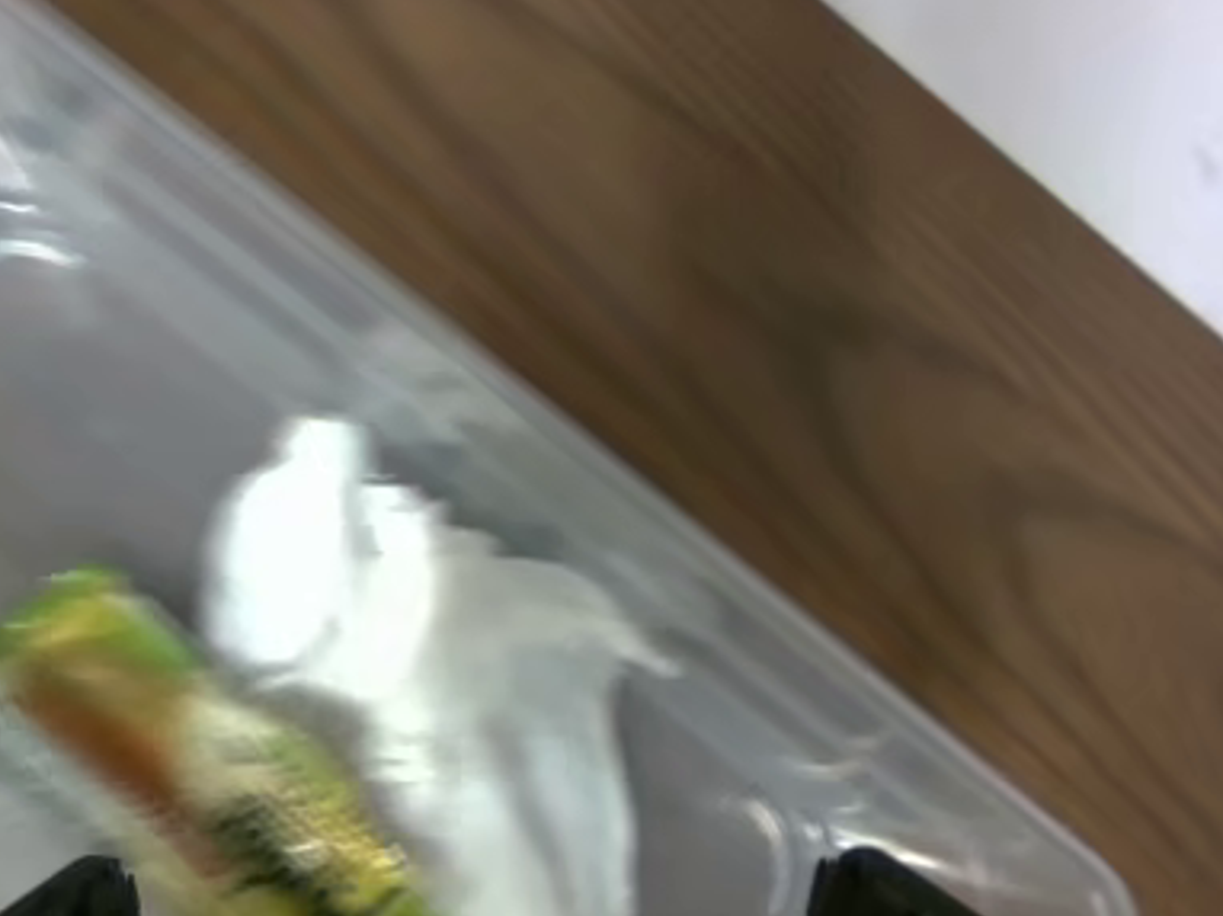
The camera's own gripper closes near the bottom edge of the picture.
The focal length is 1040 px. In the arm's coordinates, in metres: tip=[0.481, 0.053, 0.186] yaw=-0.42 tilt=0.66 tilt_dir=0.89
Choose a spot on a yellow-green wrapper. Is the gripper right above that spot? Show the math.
Yellow-green wrapper: pixel (228, 811)
Going straight down, the gripper lands at: (338, 800)
Error right in the picture ~ -0.024 m
Error up in the picture ~ -0.003 m
Picture right, in the arm's axes = (cos(yaw), sin(yaw)) = (cos(-0.42), sin(-0.42)) = (0.913, -0.408)
Picture up, in the arm's axes = (-sin(yaw), cos(yaw)) = (0.408, 0.913)
Move = error right * picture right + error up * picture up = -0.024 * (0.913, -0.408) + (-0.003) * (0.408, 0.913) = (-0.023, 0.007) m
Target = tip + move = (0.481, 0.053) + (-0.023, 0.007) = (0.458, 0.060) m
Length of the move = sqrt((-0.023)**2 + 0.007**2) = 0.024 m
Lined up (within 0.02 m)? 0.024 >= 0.02, so no
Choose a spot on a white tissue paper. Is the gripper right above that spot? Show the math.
White tissue paper: pixel (372, 606)
Going straight down, the gripper lands at: (338, 800)
Error right in the picture ~ 0.008 m
Error up in the picture ~ 0.044 m
Picture right, in the arm's axes = (cos(yaw), sin(yaw)) = (cos(-0.42), sin(-0.42)) = (0.913, -0.408)
Picture up, in the arm's axes = (-sin(yaw), cos(yaw)) = (0.408, 0.913)
Move = error right * picture right + error up * picture up = 0.008 * (0.913, -0.408) + 0.044 * (0.408, 0.913) = (0.025, 0.037) m
Target = tip + move = (0.481, 0.053) + (0.025, 0.037) = (0.506, 0.090) m
Length of the move = sqrt(0.025**2 + 0.037**2) = 0.045 m
Lined up (within 0.02 m)? 0.045 >= 0.02, so no
